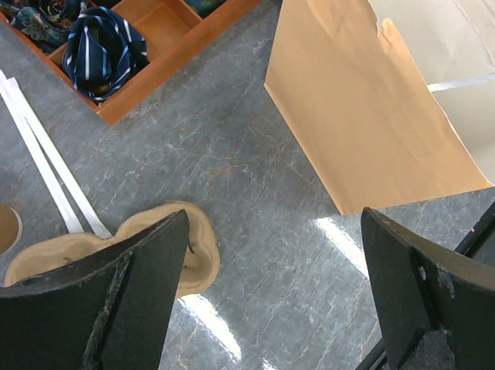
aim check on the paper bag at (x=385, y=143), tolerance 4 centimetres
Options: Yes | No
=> No
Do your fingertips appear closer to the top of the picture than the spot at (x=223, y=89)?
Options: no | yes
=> no
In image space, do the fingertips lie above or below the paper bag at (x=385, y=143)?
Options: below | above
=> below
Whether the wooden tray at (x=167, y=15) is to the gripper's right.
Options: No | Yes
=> No
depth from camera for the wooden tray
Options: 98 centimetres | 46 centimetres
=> 46 centimetres
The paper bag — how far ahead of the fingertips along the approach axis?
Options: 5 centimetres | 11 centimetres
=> 11 centimetres
